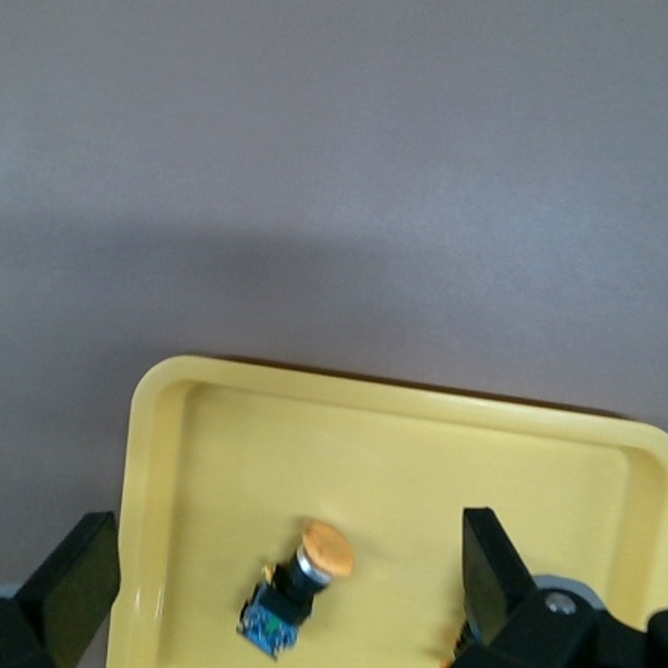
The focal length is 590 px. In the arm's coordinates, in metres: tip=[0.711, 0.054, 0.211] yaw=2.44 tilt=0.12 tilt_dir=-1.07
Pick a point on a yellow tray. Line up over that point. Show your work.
Yellow tray: pixel (243, 452)
Going straight down, the gripper lands at: (341, 385)
Error right in the picture: about -0.067 m
Error up in the picture: about -0.050 m
Picture right, in the arm's axes = (cos(yaw), sin(yaw)) = (cos(2.44), sin(2.44)) = (-0.764, 0.645)
Picture up, in the arm's axes = (-sin(yaw), cos(yaw)) = (-0.645, -0.764)
Move = error right * picture right + error up * picture up = -0.067 * (-0.764, 0.645) + (-0.050) * (-0.645, -0.764) = (0.083, -0.005) m
Target = tip + move = (0.711, 0.054) + (0.083, -0.005) = (0.794, 0.049) m
Distance to move = sqrt(0.083^2 + (-0.005)^2) = 0.083 m
Lined up to begin with (within 0.02 m)? 0.083 >= 0.02, so no
